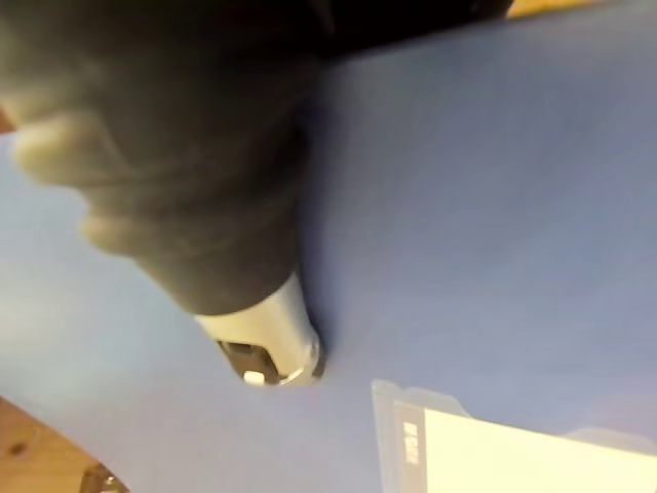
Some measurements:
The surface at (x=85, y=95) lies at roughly 102 mm from the camera.
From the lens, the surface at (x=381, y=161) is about 149 mm away.
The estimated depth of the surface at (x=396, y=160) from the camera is 147 mm.
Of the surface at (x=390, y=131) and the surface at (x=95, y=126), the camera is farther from the surface at (x=390, y=131).
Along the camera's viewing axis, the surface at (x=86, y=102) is 104 mm out.
